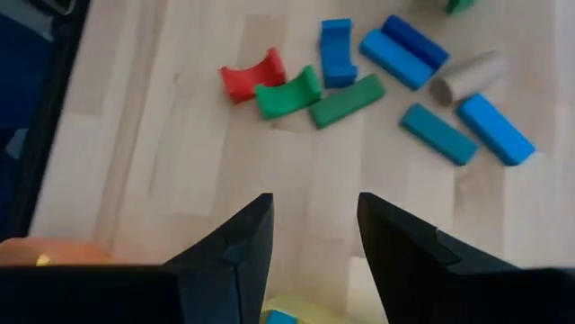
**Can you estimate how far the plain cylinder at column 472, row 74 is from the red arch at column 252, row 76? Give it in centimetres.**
approximately 21.3 centimeters

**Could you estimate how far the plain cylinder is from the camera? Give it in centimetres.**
approximately 27.6 centimeters

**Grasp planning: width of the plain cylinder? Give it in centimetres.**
approximately 3.0 centimeters

